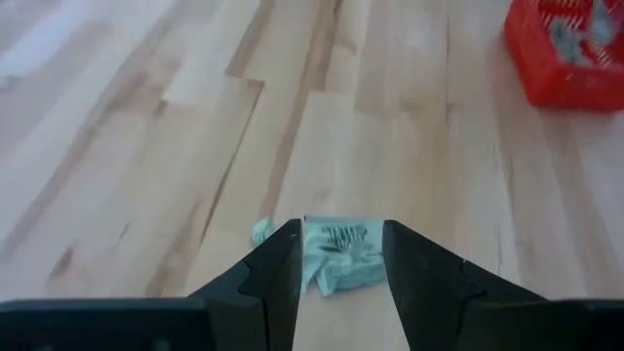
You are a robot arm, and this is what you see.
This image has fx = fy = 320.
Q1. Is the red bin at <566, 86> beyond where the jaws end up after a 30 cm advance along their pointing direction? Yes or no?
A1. No.

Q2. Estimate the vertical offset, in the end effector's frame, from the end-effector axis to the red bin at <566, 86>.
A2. You'd move 3.8 cm up.

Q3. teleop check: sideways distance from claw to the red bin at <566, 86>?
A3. Just about 21.3 cm right.

